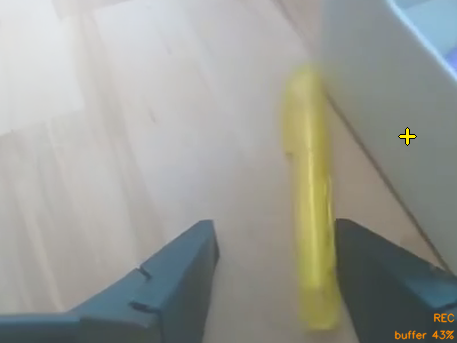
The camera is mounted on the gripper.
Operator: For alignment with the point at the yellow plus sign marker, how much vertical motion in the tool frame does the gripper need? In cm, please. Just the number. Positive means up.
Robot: 2.9
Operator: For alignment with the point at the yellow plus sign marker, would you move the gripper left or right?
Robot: right
